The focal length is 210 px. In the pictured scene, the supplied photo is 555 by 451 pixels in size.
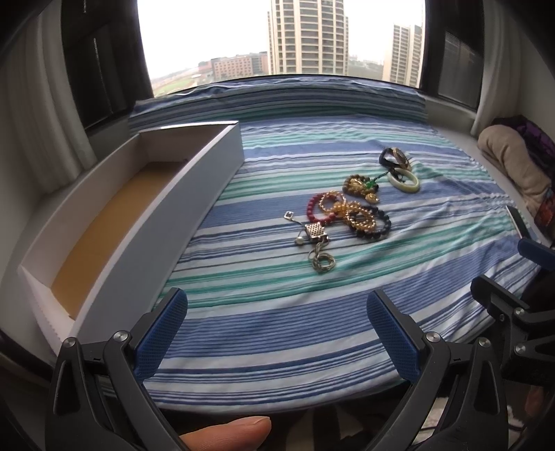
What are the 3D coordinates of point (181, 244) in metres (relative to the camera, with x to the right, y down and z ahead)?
(-0.143, 0.022, 0.305)

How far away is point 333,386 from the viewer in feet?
0.58

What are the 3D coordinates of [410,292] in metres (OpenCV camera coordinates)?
(0.185, 0.086, 0.242)

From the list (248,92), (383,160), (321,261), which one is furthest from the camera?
(248,92)

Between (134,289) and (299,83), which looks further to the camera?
(299,83)

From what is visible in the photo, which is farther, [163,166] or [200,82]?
[200,82]

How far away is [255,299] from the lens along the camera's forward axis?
0.842 feet

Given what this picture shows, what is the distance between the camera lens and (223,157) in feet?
1.23

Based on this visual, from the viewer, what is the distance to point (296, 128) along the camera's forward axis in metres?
0.59

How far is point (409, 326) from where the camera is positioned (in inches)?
2.84

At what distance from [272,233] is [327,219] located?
0.09 metres

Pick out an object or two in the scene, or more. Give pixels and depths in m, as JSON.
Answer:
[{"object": "striped cloth", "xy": [278, 330], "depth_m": 0.229}]

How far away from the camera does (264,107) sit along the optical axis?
0.64m

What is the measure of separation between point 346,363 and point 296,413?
0.08 m

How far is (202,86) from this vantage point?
0.61 m

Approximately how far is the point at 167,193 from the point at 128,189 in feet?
0.98

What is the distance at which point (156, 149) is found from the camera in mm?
485

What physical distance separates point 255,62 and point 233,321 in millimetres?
881
